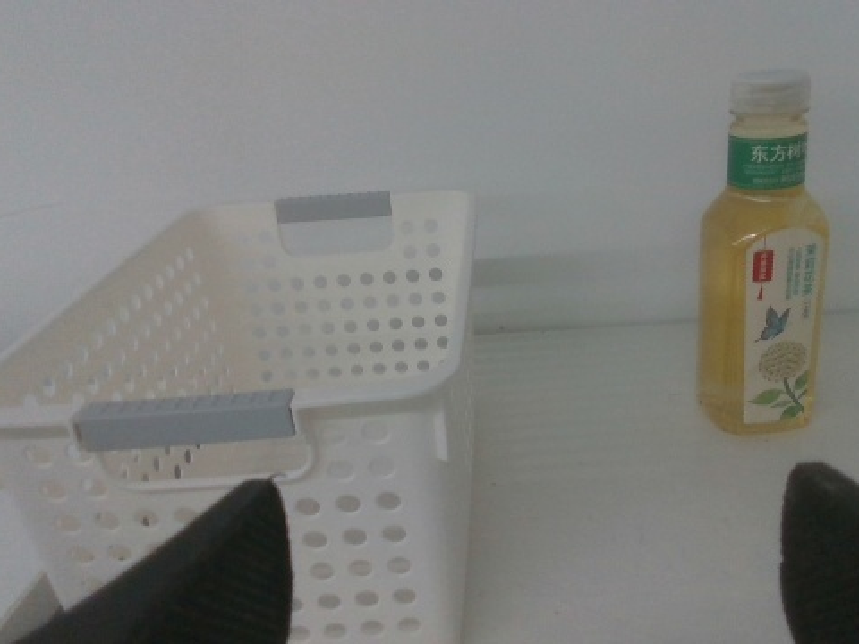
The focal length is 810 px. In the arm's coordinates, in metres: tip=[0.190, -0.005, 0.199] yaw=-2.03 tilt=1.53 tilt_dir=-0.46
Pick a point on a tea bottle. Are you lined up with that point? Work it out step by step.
Tea bottle: pixel (765, 269)
Going straight down, the gripper lands: below the image
Gap right in the image ≈ 0.130 m
Gap up in the image ≈ 0.314 m
Image right, in the arm's axes = (cos(yaw), sin(yaw)) = (cos(-2.03), sin(-2.03)) = (-0.443, -0.896)
Image up, in the arm's axes = (-sin(yaw), cos(yaw)) = (0.896, -0.443)
Move = gap right × image right + gap up × image up = 0.130 × (-0.443, -0.896) + 0.314 × (0.896, -0.443) = (0.224, -0.256) m
New position = tip + move = (0.190, -0.005) + (0.224, -0.256) = (0.414, -0.261) m
Length of the move = √(0.224² + (-0.256)²) = 0.340 m
Lined up (within 0.02 m)? 0.340 ≥ 0.02, so no
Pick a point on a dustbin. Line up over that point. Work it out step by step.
Dustbin: pixel (367, 306)
Going straight down, the gripper lands: below the image
Gap right in the image ≈ -0.101 m
Gap up in the image ≈ 0.390 m
Image right, in the arm's axes = (cos(yaw), sin(yaw)) = (cos(-2.03), sin(-2.03)) = (-0.443, -0.896)
Image up, in the arm's axes = (-sin(yaw), cos(yaw)) = (0.896, -0.443)
Move = gap right × image right + gap up × image up = -0.101 × (-0.443, -0.896) + 0.390 × (0.896, -0.443) = (0.394, -0.082) m
New position = tip + move = (0.190, -0.005) + (0.394, -0.082) = (0.584, -0.087) m
Length of the move = √(0.394² + (-0.082)²) = 0.402 m
Already lined up (within 0.02 m)? 0.402 ≥ 0.02, so no
